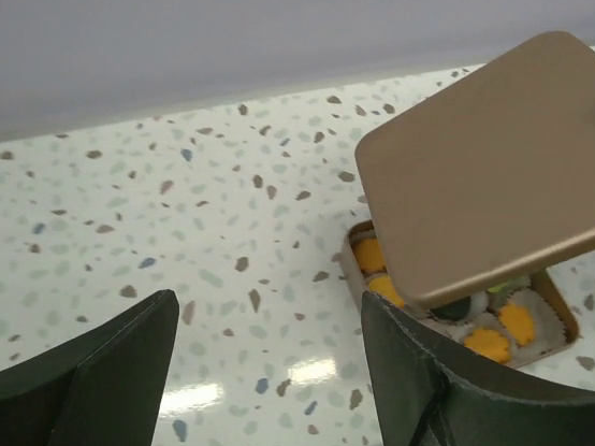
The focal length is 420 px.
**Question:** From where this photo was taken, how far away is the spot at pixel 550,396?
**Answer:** 2.3 inches or so.

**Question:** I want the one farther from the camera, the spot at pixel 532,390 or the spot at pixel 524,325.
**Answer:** The spot at pixel 524,325 is farther.

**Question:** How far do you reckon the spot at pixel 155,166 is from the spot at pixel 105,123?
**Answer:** They're about 4.1 inches apart.

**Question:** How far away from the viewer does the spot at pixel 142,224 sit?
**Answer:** 19.7 inches.

